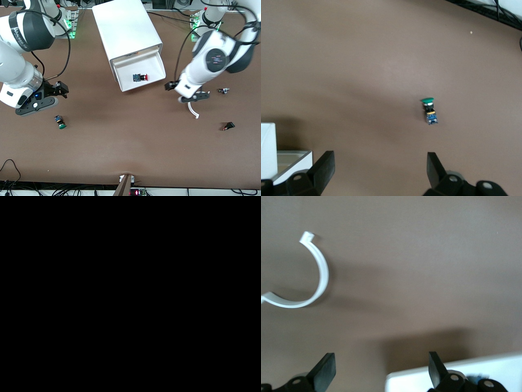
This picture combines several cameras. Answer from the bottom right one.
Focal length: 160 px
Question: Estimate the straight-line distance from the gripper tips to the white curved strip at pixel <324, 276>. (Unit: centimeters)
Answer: 25.1 centimeters

